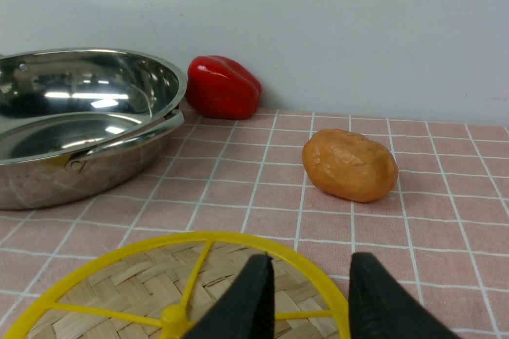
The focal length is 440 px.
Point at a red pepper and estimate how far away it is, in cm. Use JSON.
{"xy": [224, 89], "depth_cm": 49.7}
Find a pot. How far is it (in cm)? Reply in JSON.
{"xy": [78, 117], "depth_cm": 52.0}
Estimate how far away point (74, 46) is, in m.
0.540
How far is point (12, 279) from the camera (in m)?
0.313
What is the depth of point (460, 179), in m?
0.432
